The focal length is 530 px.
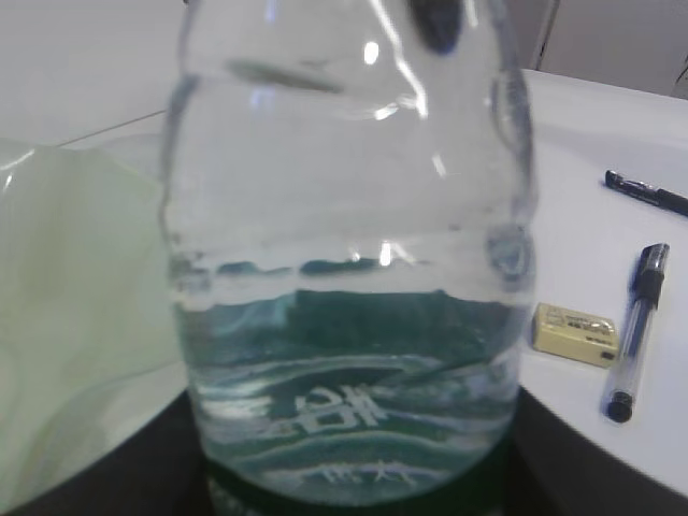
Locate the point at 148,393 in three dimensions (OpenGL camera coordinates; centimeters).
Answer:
(-7.3, -5.7, -19.9)

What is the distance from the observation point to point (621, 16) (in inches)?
62.21

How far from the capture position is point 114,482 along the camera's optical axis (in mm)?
68

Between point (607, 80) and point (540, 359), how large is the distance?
1.704 metres

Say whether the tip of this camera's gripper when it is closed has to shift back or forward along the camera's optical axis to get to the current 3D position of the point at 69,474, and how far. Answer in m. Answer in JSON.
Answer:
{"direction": "forward", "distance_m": 0.047}

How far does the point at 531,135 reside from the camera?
48.7 centimetres

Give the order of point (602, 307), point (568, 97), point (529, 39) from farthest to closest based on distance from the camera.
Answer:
point (529, 39) → point (568, 97) → point (602, 307)

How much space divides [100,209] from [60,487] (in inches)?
7.72

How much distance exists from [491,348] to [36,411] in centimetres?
18.5

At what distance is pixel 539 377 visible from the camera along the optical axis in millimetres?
232

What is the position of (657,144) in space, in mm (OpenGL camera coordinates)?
(306, 95, -524)

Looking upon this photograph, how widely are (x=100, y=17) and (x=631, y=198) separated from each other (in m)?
0.655

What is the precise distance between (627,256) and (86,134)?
0.400 m

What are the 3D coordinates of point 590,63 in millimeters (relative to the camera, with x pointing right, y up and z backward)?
(763, 553, -1660)

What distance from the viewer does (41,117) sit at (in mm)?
435

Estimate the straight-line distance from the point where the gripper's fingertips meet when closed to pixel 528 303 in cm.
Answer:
18.5

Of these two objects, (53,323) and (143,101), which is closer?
(53,323)

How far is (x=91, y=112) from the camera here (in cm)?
45.3

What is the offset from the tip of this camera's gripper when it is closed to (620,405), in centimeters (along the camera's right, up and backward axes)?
(10.8, -3.4, -9.3)

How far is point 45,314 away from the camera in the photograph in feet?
0.736

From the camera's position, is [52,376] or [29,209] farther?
[29,209]

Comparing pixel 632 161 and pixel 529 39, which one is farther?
pixel 529 39

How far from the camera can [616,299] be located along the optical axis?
29.3cm

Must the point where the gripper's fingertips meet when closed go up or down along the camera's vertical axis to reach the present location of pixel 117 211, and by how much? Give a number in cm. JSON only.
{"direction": "up", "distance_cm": 4.6}

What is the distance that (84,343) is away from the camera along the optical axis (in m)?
0.215

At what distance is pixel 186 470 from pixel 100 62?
0.576 metres

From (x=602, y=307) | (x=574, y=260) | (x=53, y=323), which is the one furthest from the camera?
(x=574, y=260)
